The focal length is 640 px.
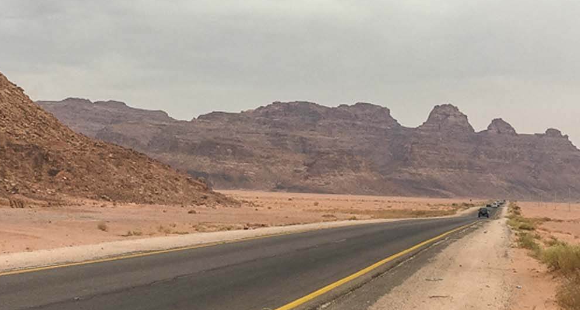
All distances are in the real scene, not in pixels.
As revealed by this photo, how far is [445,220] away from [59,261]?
156ft

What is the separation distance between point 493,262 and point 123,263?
10983mm

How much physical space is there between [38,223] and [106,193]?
2440 cm

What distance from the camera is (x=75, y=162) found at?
5641 cm

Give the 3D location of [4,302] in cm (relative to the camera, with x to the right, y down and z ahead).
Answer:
(-425, 219, 919)

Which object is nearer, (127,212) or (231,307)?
(231,307)

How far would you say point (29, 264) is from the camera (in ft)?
46.5

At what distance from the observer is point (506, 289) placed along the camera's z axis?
1343cm

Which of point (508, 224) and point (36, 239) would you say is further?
point (508, 224)

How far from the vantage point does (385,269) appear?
15.8 metres

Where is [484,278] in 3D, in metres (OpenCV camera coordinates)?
(4.53, 2.91, 15.09)

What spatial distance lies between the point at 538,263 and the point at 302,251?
7.31 metres

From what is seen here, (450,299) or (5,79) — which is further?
(5,79)

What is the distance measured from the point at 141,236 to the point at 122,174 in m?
35.4

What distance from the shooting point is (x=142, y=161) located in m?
66.3

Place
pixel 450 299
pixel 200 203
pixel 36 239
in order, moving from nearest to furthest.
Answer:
pixel 450 299
pixel 36 239
pixel 200 203

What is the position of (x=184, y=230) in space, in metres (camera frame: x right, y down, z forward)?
(-5.39, 3.84, 31.93)

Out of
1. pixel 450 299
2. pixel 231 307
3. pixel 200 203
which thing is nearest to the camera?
pixel 231 307

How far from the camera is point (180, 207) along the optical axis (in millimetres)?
59660

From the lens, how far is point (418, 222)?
49444 mm

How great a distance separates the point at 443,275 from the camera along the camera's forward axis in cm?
1516

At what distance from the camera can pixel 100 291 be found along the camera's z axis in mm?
10540

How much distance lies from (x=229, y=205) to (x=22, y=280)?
59327 millimetres
